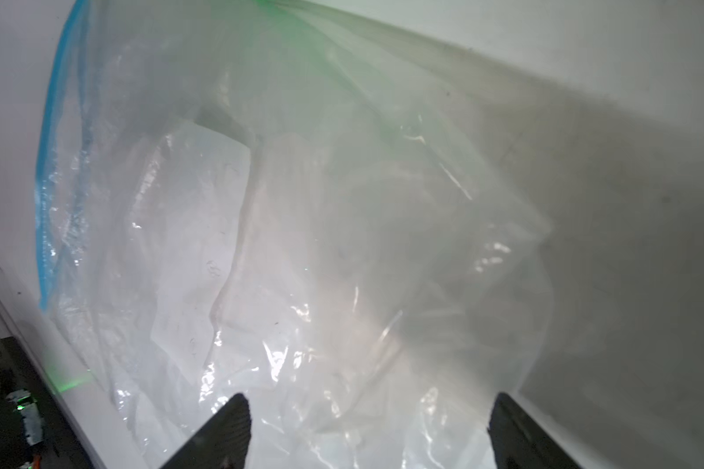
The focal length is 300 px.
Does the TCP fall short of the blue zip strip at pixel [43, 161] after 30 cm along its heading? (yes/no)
No.
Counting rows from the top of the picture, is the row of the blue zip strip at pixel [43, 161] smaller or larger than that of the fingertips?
Smaller.
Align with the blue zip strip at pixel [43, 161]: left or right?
Left.
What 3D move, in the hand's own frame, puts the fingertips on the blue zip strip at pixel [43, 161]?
29.9 cm to the left, 2.6 cm up and 20.8 cm forward.
